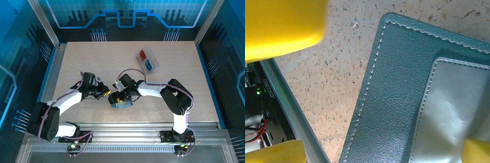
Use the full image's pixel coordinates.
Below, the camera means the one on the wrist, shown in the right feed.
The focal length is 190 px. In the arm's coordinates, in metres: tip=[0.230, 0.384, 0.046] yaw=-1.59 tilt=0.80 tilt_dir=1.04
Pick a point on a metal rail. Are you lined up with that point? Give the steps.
Metal rail: pixel (287, 105)
Where the gripper would land if lowered vertically: (383, 149)
Gap right in the image ≈ -0.226 m
Gap up in the image ≈ -0.022 m, ignoring height (the point only appears above the landing spot because of the viewpoint)
Image right, in the arm's axes = (cos(yaw), sin(yaw)) = (cos(-1.59), sin(-1.59)) = (-0.019, -1.000)
Image up, in the arm's axes = (-sin(yaw), cos(yaw)) = (1.000, -0.019)
Move = gap right * image right + gap up * image up = -0.226 * (-0.019, -1.000) + (-0.022) * (1.000, -0.019) = (-0.018, 0.226) m
New position = tip + move = (0.230, 0.384) + (-0.018, 0.226) = (0.212, 0.610) m
Distance to move = sqrt((-0.018)^2 + 0.226^2) = 0.227 m
Lined up (within 0.02 m)? 0.227 >= 0.02, so no
